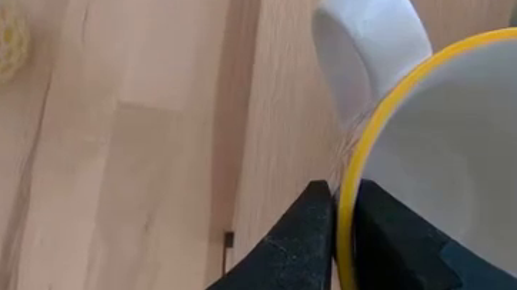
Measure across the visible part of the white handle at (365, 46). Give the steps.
Actual span ≈ 3.0 cm
Edges: (320, 64), (423, 25)
Span in pixels = √((423 - 320)² + (64 - 25)²) = 110 px
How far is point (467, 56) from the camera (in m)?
0.109
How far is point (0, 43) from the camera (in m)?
0.267
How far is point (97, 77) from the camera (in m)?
0.326
